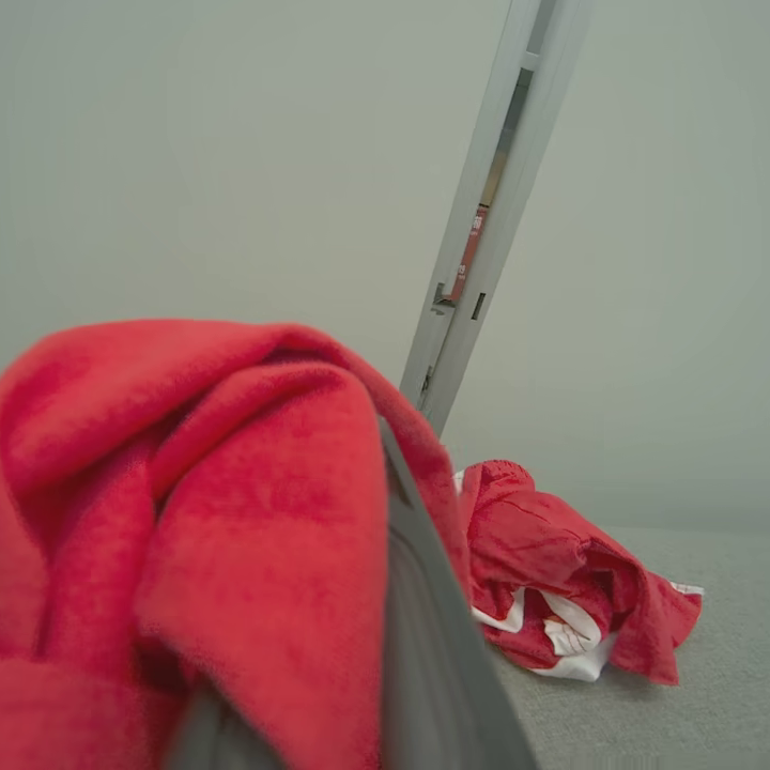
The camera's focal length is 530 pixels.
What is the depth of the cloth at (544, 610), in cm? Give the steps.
Actual size ≈ 9.7 cm
Edges: (512, 659), (600, 529)
Size in pixels = √((600 − 512)² + (659 − 529)²) = 157 px
Distance = focal length × actual size ÷ size in pixels = 530 × 9.7 ÷ 157 = 32.7 cm
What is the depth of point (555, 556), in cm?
31.0
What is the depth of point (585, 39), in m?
0.537
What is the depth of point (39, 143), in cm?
51.8
